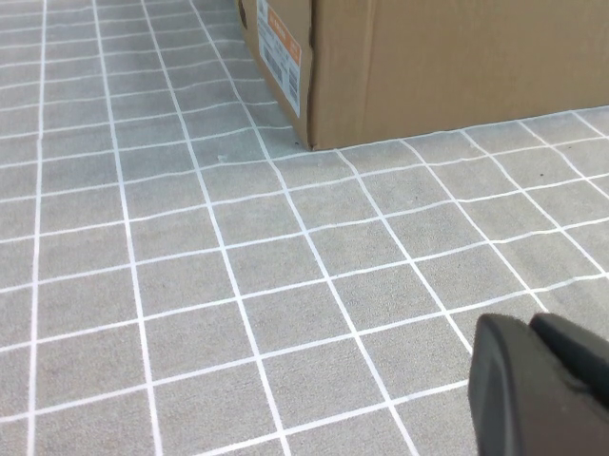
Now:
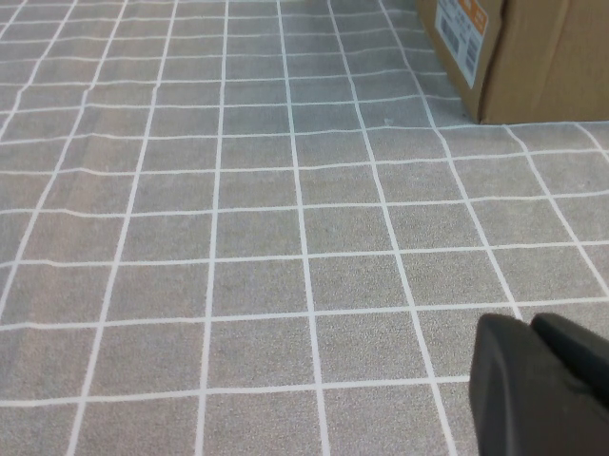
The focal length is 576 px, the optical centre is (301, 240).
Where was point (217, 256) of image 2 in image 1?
[39, 336]
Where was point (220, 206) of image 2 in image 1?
[41, 277]
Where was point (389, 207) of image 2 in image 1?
[228, 250]
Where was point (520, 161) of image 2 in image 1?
[351, 184]
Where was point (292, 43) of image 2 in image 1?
[116, 83]
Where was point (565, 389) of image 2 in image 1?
on the gripper
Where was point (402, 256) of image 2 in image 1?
[245, 301]
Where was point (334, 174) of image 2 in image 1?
[168, 222]
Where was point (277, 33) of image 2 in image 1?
[99, 74]
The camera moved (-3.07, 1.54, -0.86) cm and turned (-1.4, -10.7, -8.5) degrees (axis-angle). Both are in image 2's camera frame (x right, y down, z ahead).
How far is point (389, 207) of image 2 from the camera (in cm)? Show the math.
Same point in image 1: (228, 250)
Lens distortion: small
With the camera's turn undone = (228, 250) rotated by (1.4, 10.7, 8.5) degrees = (336, 233)
Disparity in x = 336 - 389 = -53 px
Pixels from centre = 336 - 301 = 35 px
Depth = (focal length · move right - pixels from centre · move ahead) / disparity = (576 · (-3.07) - 35 · (-0.86)) / (-53) = (-1768.32 - (-30.1)) / (-53) = -1738.22 / (-53) = 32.8 cm
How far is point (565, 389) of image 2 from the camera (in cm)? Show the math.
Same point in image 1: it moves with the camera, so can't triangulate
Depth ≈ 8.2 cm
